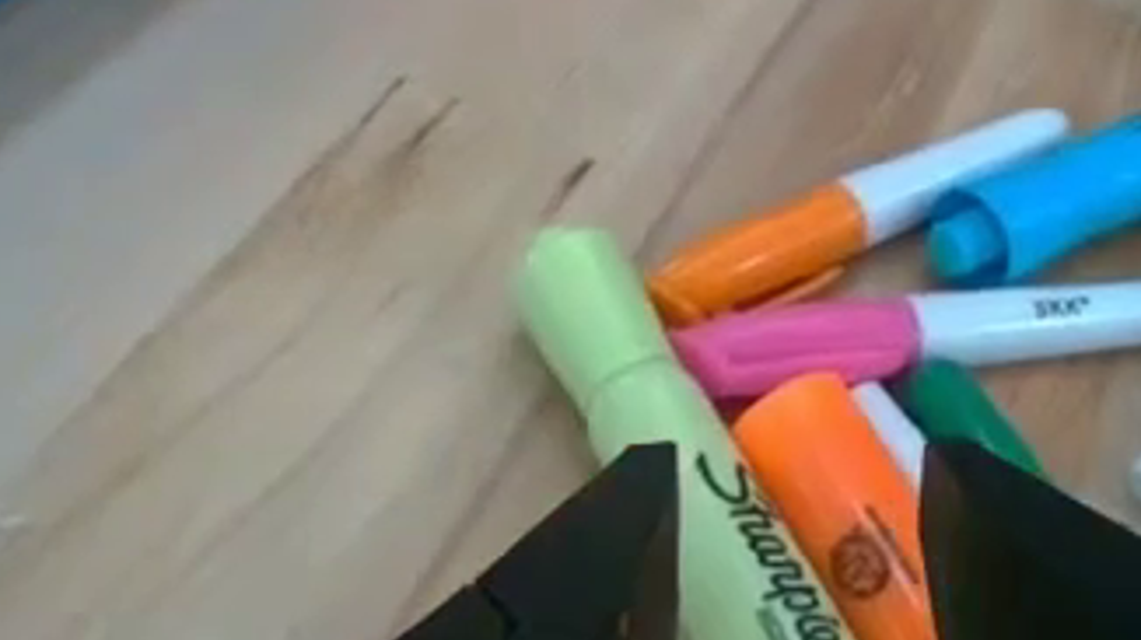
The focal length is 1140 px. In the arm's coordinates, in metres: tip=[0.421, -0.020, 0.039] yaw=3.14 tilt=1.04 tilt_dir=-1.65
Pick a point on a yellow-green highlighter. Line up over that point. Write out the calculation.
Yellow-green highlighter: pixel (754, 589)
Where the gripper would land: (765, 622)
Gap right in the image ~ -0.001 m
Gap up in the image ~ 0.004 m
Image right, in the arm's axes = (cos(yaw), sin(yaw)) = (cos(3.14), sin(3.14)) = (-1.000, 0.002)
Image up, in the arm's axes = (-sin(yaw), cos(yaw)) = (-0.002, -1.000)
Move = gap right * image right + gap up * image up = -0.001 * (-1.000, 0.002) + 0.004 * (-0.002, -1.000) = (0.001, -0.004) m
New position = tip + move = (0.421, -0.020) + (0.001, -0.004) = (0.422, -0.024) m
Distance to move = sqrt(0.001**2 + (-0.004)**2) = 0.004 m
Lined up to begin with (within 0.02 m)? 0.004 < 0.02, so yes
